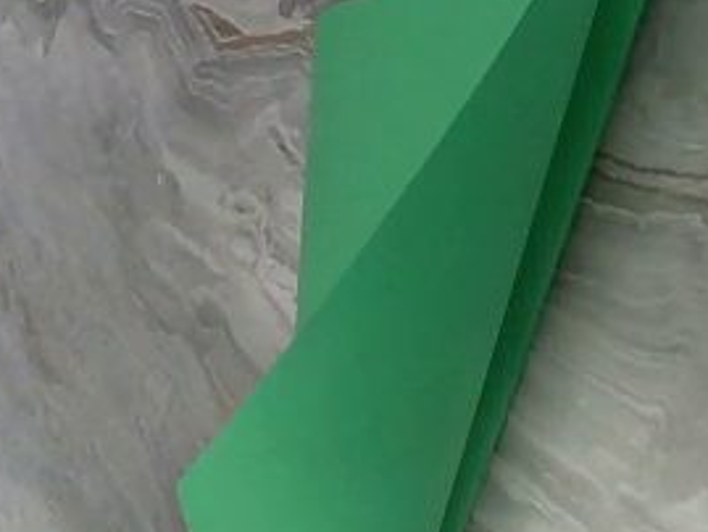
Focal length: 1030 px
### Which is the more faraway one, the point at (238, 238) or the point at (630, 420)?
The point at (238, 238).

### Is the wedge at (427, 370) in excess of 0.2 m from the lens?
Nope.

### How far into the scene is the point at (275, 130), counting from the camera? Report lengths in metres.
0.214 m.

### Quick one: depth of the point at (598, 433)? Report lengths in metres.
0.148 m.

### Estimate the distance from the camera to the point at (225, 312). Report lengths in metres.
0.227 m.

